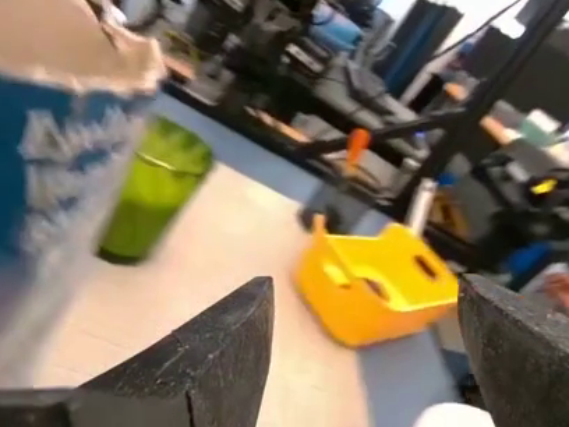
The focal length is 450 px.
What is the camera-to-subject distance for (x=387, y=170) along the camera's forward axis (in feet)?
3.150

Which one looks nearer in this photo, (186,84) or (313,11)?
(313,11)

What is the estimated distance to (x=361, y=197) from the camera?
1.971 ft

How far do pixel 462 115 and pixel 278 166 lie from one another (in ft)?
1.119

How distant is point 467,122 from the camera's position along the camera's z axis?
2.540 feet

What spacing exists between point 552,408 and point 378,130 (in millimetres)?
782

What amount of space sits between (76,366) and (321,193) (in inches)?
15.19

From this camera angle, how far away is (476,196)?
1.398 metres

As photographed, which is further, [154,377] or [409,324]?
[409,324]

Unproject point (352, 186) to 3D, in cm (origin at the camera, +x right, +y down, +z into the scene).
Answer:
(9.0, -3.6, 59.3)

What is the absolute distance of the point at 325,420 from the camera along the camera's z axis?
369 millimetres

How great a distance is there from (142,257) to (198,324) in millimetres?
351

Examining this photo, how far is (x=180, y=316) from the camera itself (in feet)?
1.241

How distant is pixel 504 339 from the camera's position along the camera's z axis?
0.079 meters

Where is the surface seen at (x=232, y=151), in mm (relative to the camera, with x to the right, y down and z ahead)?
(-75, -92, 680)

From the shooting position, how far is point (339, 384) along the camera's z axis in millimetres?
409

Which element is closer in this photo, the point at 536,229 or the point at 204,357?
the point at 204,357
